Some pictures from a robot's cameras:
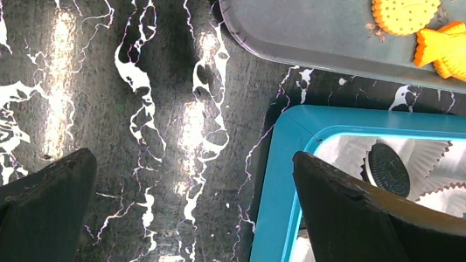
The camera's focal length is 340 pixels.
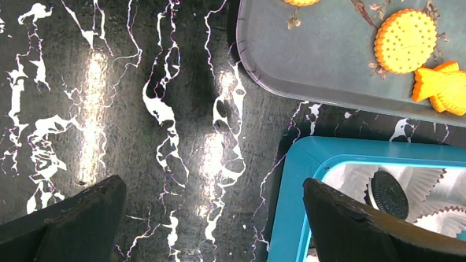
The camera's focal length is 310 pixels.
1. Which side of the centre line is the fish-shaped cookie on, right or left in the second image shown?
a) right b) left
a
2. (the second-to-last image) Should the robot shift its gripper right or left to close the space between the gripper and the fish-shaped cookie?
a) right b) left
a
